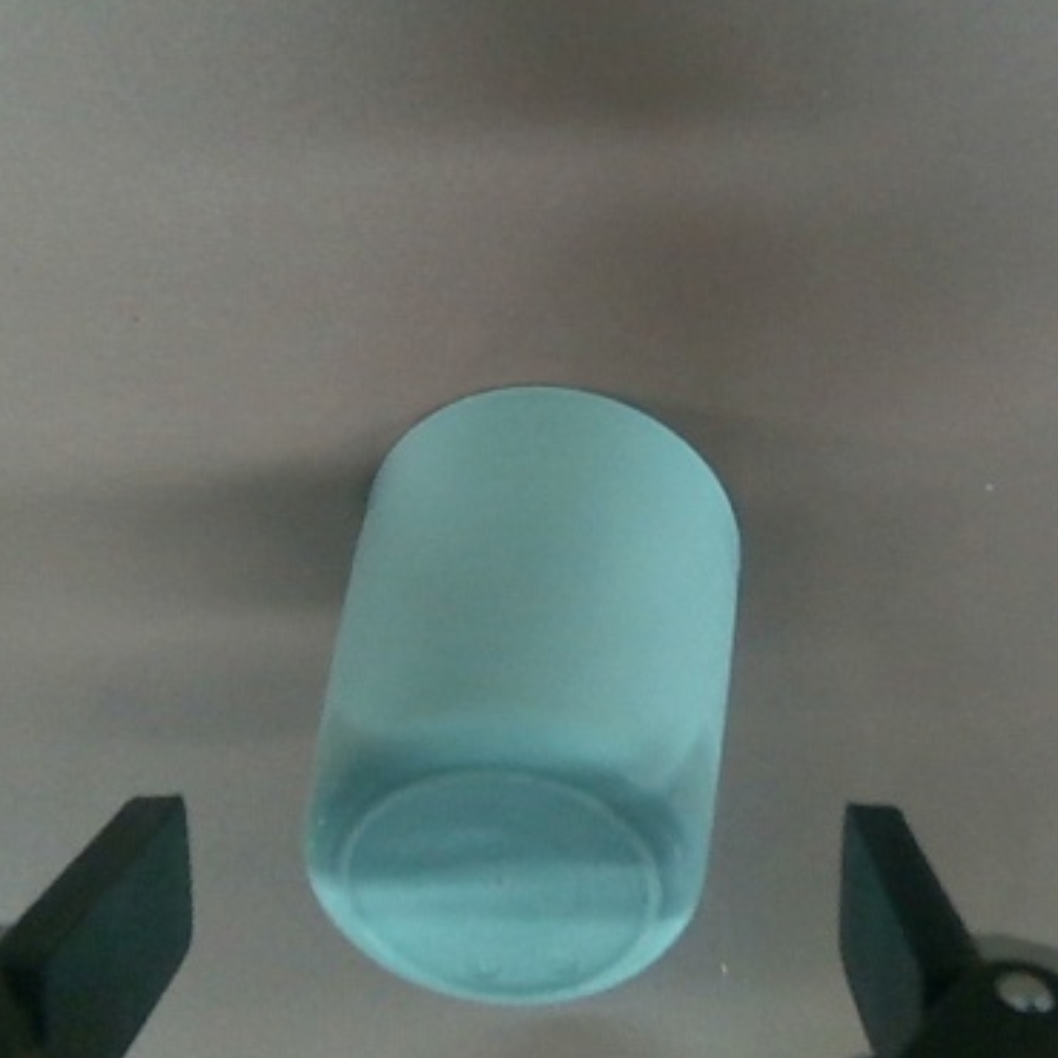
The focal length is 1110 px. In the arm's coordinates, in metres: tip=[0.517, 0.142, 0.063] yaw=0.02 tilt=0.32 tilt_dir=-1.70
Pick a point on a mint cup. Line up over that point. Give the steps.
Mint cup: pixel (523, 695)
Going straight down, the gripper lands at: (527, 829)
Error right in the image: about 0.001 m
Error up in the image: about 0.028 m
Image right, in the arm's axes = (cos(yaw), sin(yaw)) = (cos(0.02), sin(0.02)) = (1.000, 0.020)
Image up, in the arm's axes = (-sin(yaw), cos(yaw)) = (-0.020, 1.000)
Move = error right * image right + error up * image up = 0.001 * (1.000, 0.020) + 0.028 * (-0.020, 1.000) = (0.000, 0.028) m
Target = tip + move = (0.517, 0.142) + (0.000, 0.028) = (0.517, 0.170) m
Length of the move = sqrt(0.000^2 + 0.028^2) = 0.028 m
Lined up before the move (within 0.02 m)? 0.028 >= 0.02, so no
